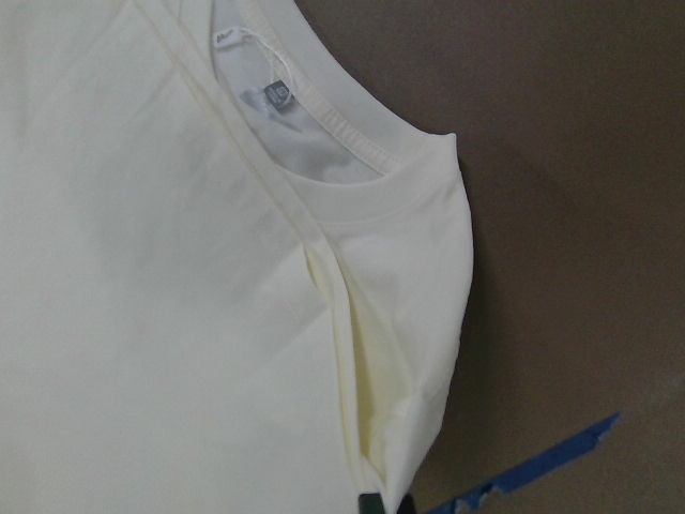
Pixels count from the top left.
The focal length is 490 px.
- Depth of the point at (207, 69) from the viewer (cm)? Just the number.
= 28.1
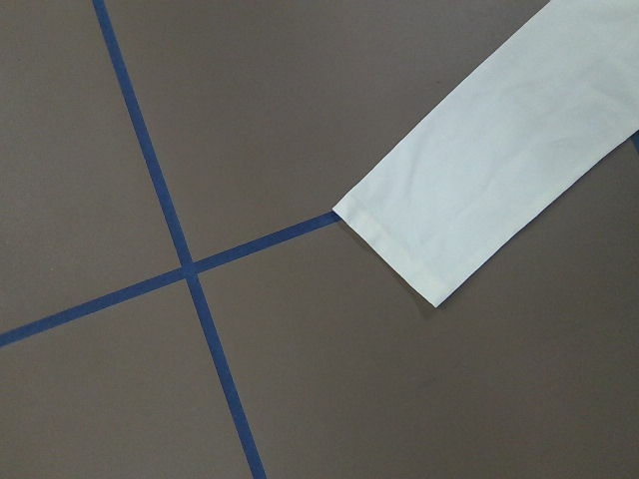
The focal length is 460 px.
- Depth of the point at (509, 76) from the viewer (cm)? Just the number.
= 40.8
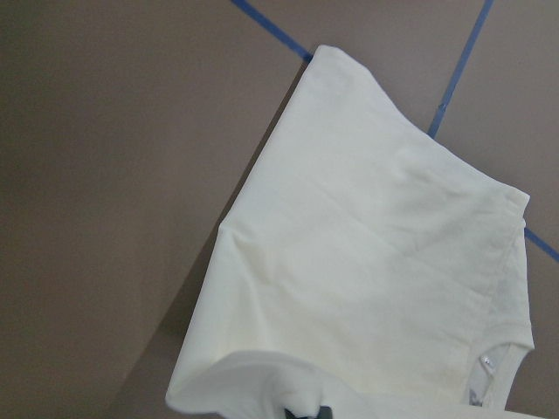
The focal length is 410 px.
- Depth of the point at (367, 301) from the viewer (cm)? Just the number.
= 37.8
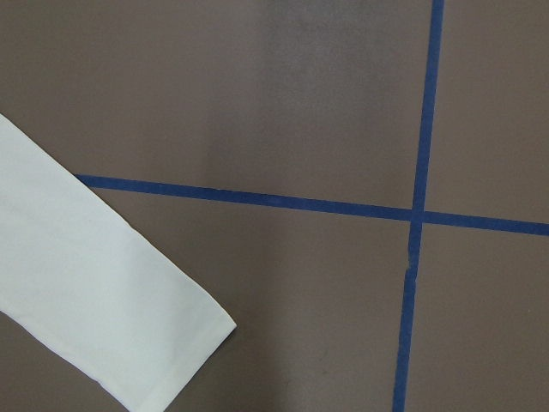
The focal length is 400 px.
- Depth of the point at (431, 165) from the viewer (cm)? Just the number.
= 33.5
